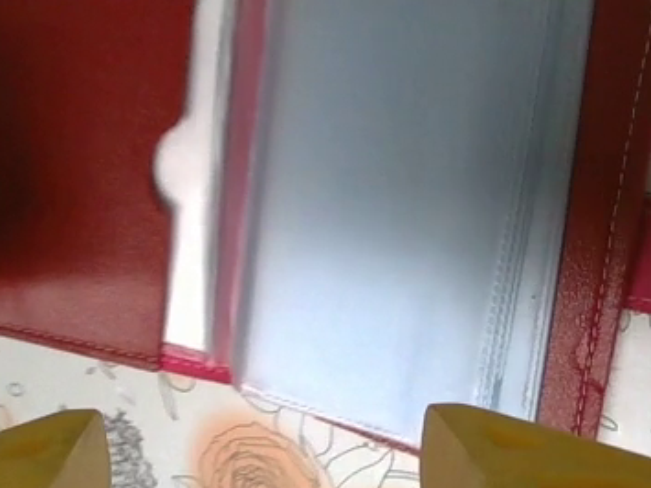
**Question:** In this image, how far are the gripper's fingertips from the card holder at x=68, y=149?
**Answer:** The card holder at x=68, y=149 is 0.112m away.

